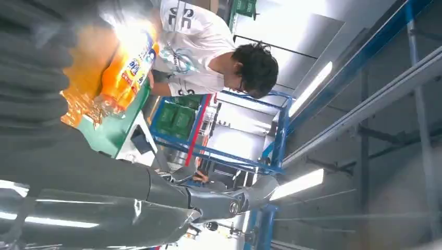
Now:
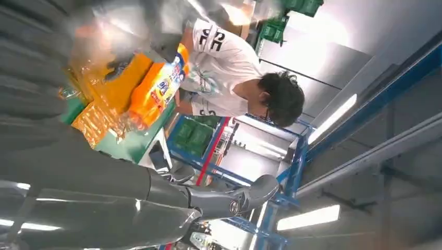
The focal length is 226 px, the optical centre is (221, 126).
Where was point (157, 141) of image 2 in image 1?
[138, 126]
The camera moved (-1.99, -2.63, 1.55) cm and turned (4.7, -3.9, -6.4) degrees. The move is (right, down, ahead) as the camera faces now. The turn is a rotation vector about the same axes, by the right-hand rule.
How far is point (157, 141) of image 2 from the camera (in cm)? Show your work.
Same point in image 1: (138, 126)
Lens distortion: small
Without the rotation = (138, 126) rotated by (-4.7, 3.9, 6.4) degrees = (154, 136)
Disparity in y = 136 - 141 = -5 px, too small to triangulate
Estimated depth ≈ 101.8 cm
